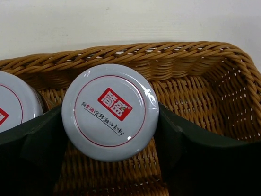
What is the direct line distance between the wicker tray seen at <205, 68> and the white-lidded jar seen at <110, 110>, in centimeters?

The straight-line distance between the wicker tray seen at <205, 68> and the white-lidded jar seen at <110, 110> is 14.4 centimeters.

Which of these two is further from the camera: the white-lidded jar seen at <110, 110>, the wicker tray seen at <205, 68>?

Comparing how far the white-lidded jar seen at <110, 110> and the wicker tray seen at <205, 68> are from the camera, the farther is the wicker tray.

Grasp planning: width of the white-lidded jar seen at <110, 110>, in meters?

In reality, the white-lidded jar seen at <110, 110> is 0.061 meters wide.

